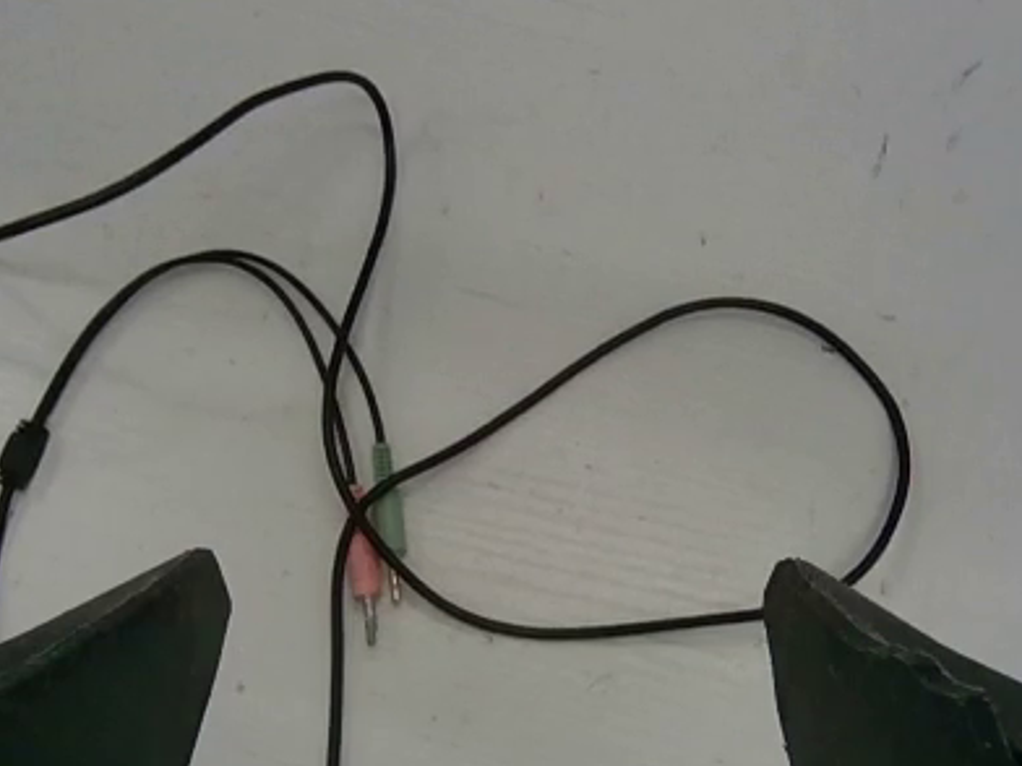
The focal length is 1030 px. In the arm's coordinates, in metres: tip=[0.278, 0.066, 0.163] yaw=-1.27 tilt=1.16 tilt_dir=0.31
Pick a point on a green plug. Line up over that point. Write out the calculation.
Green plug: pixel (389, 527)
Where the gripper would land: (524, 666)
Offset right in the picture ≈ -0.039 m
Offset up in the picture ≈ 0.039 m
Picture right, in the arm's axes = (cos(yaw), sin(yaw)) = (cos(-1.27), sin(-1.27)) = (0.296, -0.955)
Picture up, in the arm's axes = (-sin(yaw), cos(yaw)) = (0.955, 0.296)
Move = offset right · picture right + offset up · picture up = -0.039 · (0.296, -0.955) + 0.039 · (0.955, 0.296) = (0.026, 0.049) m
Goal = tip + move = (0.278, 0.066) + (0.026, 0.049) = (0.304, 0.115) m
Distance to move = √(0.026² + 0.049²) = 0.055 m
Already lined up (within 0.02 m)? 0.055 ≥ 0.02, so no
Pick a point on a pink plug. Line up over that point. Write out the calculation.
Pink plug: pixel (366, 582)
Where the gripper would land: (524, 666)
Offset right in the picture ≈ -0.045 m
Offset up in the picture ≈ 0.022 m
Picture right, in the arm's axes = (cos(yaw), sin(yaw)) = (cos(-1.27), sin(-1.27)) = (0.296, -0.955)
Picture up, in the arm's axes = (-sin(yaw), cos(yaw)) = (0.955, 0.296)
Move = offset right · picture right + offset up · picture up = -0.045 · (0.296, -0.955) + 0.022 · (0.955, 0.296) = (0.008, 0.049) m
Goal = tip + move = (0.278, 0.066) + (0.008, 0.049) = (0.286, 0.115) m
Distance to move = √(0.008² + 0.049²) = 0.050 m
Already lined up (within 0.02 m)? 0.050 ≥ 0.02, so no
